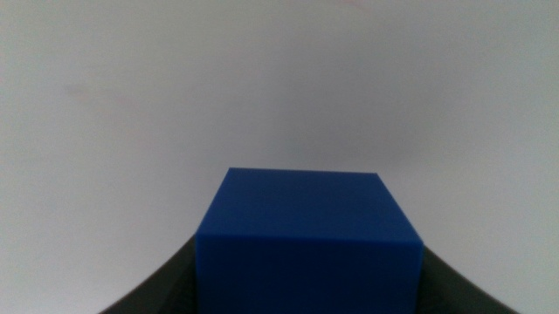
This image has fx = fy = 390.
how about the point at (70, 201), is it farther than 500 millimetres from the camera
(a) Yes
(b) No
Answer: b
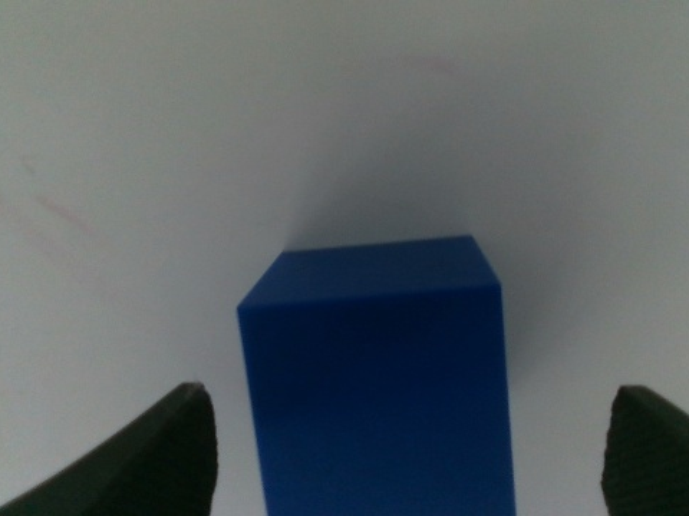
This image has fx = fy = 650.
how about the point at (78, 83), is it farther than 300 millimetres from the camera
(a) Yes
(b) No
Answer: b
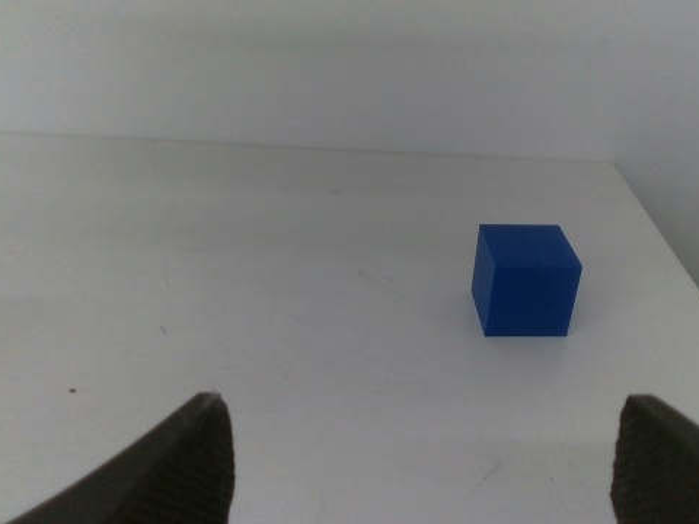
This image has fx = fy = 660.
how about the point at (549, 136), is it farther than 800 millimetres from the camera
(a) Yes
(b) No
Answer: b
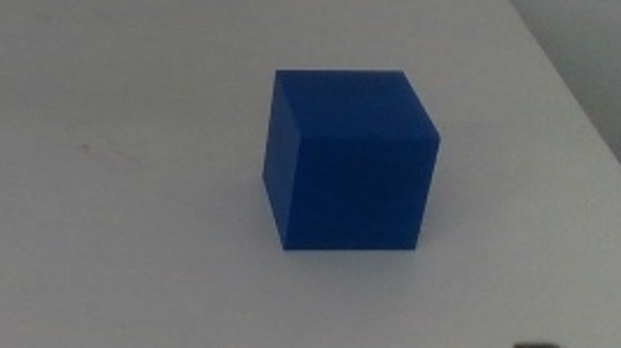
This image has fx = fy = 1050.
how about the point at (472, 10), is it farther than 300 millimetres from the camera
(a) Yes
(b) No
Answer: a
